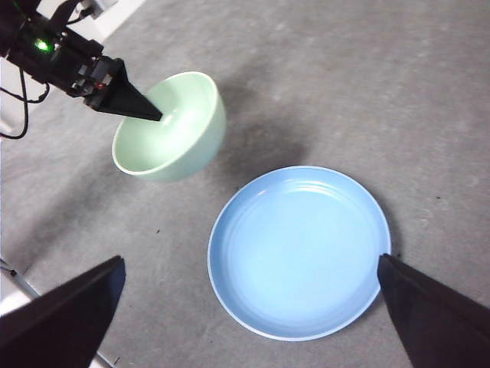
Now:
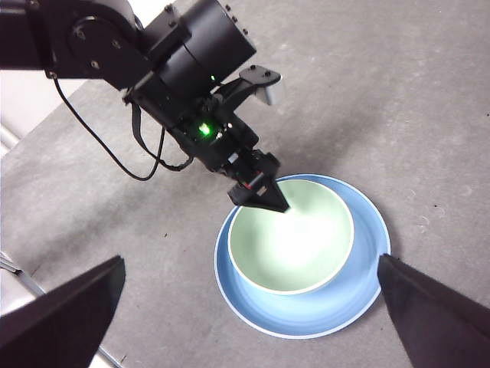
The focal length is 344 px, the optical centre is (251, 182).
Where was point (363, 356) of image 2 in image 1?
[362, 358]
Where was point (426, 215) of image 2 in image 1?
[429, 207]
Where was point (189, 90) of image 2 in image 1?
moved
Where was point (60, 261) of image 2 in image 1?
[51, 259]
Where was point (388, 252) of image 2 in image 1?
[388, 249]
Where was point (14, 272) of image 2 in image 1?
[8, 273]
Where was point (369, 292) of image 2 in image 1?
[368, 290]
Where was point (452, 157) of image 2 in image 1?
[458, 145]
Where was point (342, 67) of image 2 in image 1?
[341, 48]
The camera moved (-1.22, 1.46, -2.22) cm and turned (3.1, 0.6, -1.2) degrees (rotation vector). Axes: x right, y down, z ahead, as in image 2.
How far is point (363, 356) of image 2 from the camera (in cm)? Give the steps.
Match in image 1: (362, 358)
Lens distortion: small
With the camera's turn undone = (362, 358) rotated by (-3.1, -0.6, 1.2) degrees = (357, 384)
Disparity in y = 384 - 356 = 28 px
Pixels from centre = 384 - 182 = 202 px
Depth = (focal length × move down - pixels from centre × move ahead) / disparity = (344 × 1.46 - 202 × (-2.22)) / 28 = (502.24 - (-448.44)) / 28 = 950.68 / 28 = 34.0 cm
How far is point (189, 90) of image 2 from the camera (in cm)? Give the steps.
Match in image 1: it moved, so can't triangulate
Depth ≈ 28.0 cm
